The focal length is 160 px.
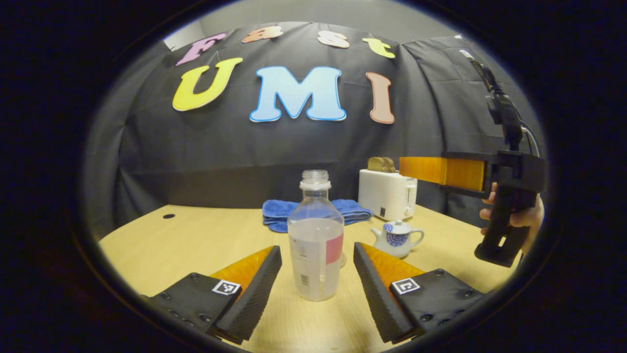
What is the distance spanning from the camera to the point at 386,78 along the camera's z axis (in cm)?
56.1

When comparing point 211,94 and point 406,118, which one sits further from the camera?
point 406,118

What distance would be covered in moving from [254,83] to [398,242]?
0.733 metres

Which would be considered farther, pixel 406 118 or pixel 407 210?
pixel 406 118

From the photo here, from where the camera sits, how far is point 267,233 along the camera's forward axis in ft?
1.283

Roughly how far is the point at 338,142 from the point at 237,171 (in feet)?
1.284

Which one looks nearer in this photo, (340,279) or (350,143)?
(340,279)

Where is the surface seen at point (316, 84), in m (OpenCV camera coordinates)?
(0.007, -0.422, 0.509)

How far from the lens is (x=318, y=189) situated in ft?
0.497

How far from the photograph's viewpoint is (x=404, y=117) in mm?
603

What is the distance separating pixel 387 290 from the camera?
63mm

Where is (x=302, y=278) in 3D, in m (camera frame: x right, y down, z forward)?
(-0.015, 0.137, 0.156)

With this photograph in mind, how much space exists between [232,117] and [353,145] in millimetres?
481

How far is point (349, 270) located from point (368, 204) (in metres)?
0.324

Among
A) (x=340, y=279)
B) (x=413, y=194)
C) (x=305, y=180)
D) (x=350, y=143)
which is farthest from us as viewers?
(x=350, y=143)

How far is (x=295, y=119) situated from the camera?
1.719 ft

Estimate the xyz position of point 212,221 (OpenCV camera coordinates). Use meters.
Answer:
(-0.346, 0.160, 0.434)

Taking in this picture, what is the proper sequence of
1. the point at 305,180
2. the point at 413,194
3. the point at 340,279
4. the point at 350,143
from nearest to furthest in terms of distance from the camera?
the point at 305,180
the point at 340,279
the point at 413,194
the point at 350,143

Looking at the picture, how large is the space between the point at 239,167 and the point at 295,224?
471mm

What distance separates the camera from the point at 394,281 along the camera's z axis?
0.070 metres

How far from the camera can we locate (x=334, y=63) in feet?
1.678

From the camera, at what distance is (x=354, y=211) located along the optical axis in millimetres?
492

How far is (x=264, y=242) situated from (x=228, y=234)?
119 mm
